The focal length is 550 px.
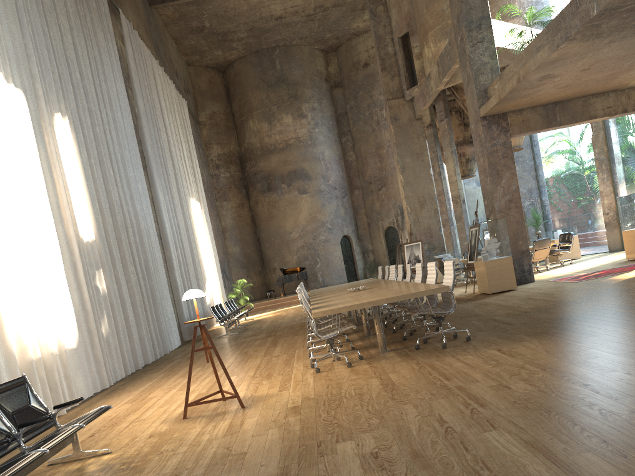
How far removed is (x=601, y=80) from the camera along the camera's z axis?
1158cm

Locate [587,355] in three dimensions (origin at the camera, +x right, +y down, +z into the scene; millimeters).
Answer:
(2426, 1056, 4836)

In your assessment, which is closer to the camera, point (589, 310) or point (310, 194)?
point (589, 310)

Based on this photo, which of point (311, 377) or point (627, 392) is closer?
point (627, 392)

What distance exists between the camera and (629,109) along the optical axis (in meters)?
12.7

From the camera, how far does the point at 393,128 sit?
1970 cm

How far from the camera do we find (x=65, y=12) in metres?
10.5

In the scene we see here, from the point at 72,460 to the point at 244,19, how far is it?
2143cm

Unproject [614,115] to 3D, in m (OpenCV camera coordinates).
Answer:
(6.62, -2.71, 12.74)

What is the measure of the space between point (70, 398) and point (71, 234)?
2.54 m

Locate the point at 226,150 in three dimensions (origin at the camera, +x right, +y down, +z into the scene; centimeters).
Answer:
(-432, -411, 2699)

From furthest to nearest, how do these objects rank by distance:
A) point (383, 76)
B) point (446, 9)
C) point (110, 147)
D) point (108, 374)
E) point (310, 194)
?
point (310, 194)
point (383, 76)
point (446, 9)
point (110, 147)
point (108, 374)

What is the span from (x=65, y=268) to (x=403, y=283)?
5006 mm

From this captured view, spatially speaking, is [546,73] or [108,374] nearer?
[108,374]

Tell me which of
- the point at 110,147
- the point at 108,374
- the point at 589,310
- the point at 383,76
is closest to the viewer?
the point at 589,310

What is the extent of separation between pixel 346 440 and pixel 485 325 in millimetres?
4426

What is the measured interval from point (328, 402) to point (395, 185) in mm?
22077

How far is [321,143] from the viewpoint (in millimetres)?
26622

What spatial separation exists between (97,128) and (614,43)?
29.5ft

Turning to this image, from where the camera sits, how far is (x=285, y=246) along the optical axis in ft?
85.7

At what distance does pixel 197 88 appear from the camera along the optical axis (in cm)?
2658

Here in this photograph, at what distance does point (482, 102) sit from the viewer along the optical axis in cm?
1270

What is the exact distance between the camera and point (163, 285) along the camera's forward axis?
508 inches
